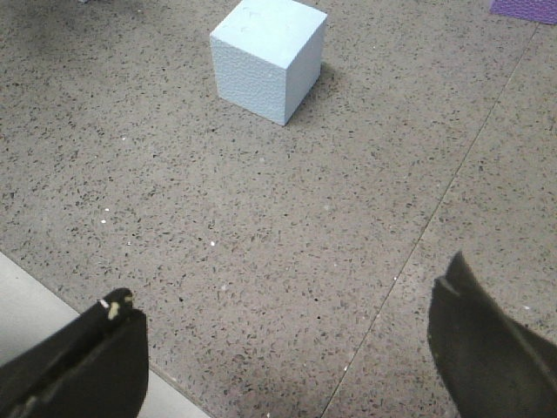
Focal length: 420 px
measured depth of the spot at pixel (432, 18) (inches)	14.9
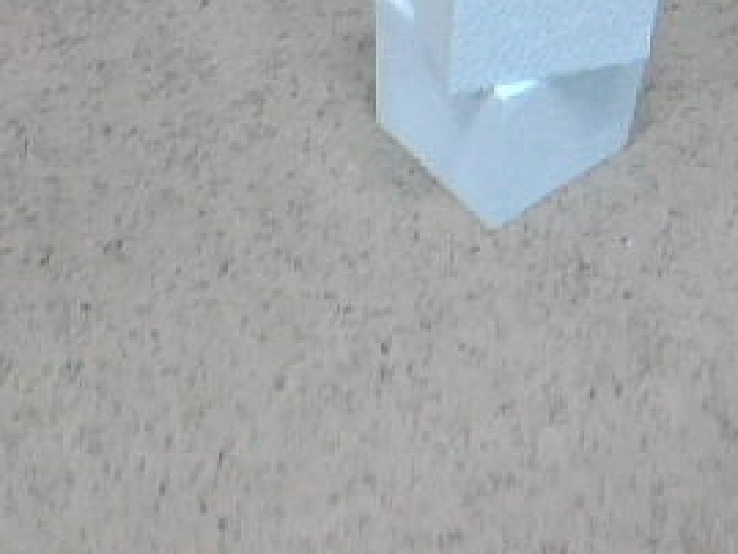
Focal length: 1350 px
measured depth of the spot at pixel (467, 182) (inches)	16.5
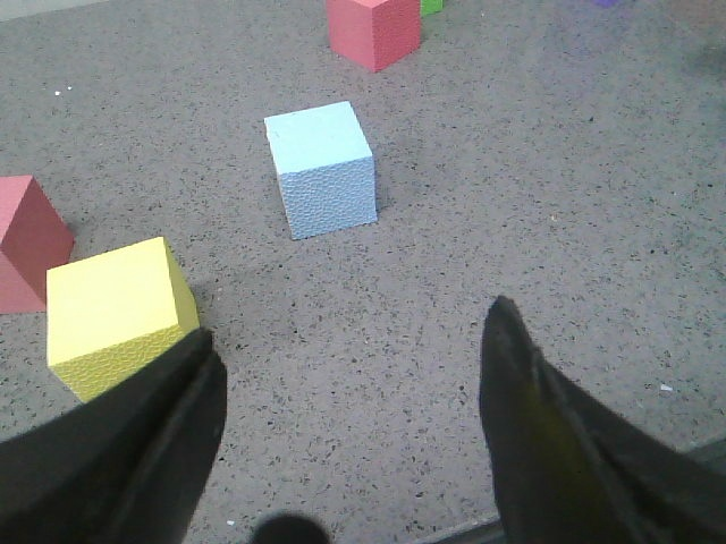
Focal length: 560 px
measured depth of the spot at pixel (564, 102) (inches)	18.0
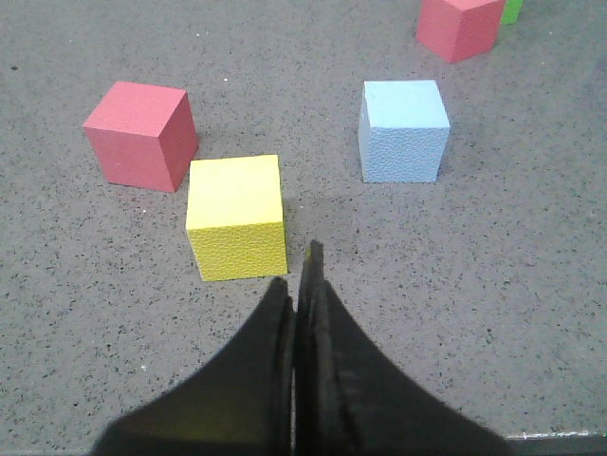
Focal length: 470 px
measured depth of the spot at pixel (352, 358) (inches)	3.0
